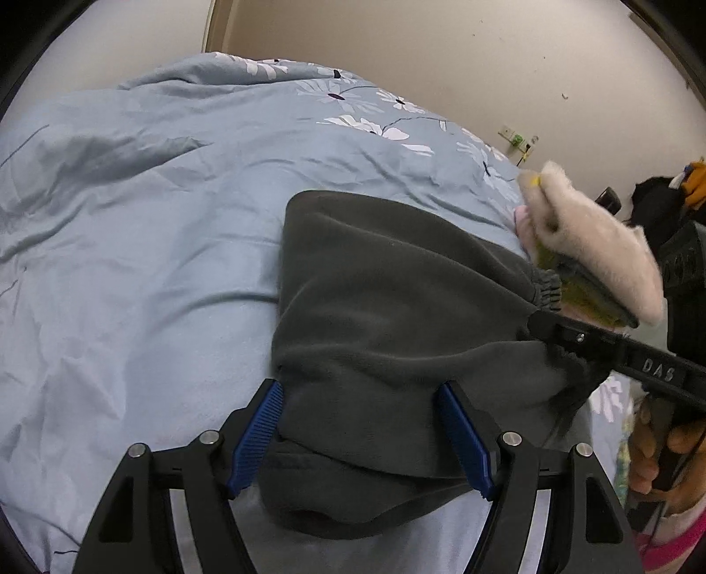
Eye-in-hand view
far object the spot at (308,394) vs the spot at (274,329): spot at (274,329)
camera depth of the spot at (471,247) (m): 0.163
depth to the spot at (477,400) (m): 0.117
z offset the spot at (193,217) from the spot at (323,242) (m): 0.094
